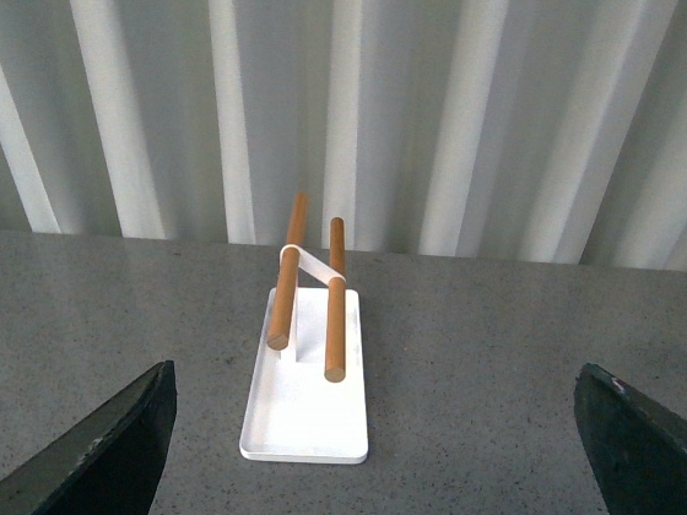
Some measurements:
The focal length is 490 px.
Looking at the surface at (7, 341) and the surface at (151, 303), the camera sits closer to the surface at (7, 341).
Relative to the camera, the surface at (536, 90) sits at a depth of 62.7 centimetres.
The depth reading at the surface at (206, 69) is 60.7 centimetres.
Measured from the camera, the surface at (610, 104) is 60.6 centimetres away.
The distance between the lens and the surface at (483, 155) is 64.4 centimetres.
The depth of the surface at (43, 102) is 62.3 centimetres.
